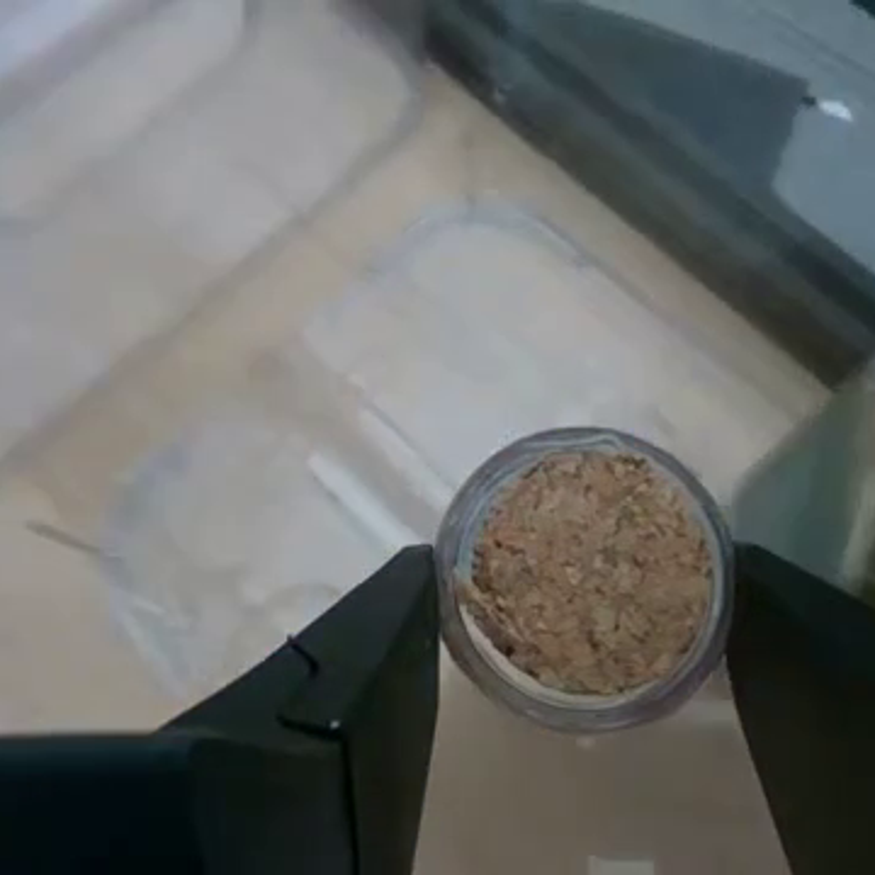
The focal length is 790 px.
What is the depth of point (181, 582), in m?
0.182
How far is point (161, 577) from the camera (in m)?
0.183
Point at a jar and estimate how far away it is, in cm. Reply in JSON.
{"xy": [572, 713], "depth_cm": 9.0}
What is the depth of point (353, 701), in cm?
6.3
